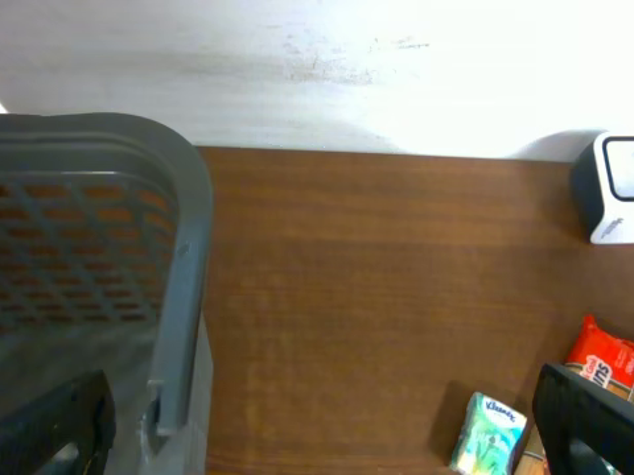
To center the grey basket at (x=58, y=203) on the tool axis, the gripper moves 0.174 m to the left and 0.030 m down.
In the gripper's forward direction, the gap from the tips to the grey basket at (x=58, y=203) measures 0.189 m.
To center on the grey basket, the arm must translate left.
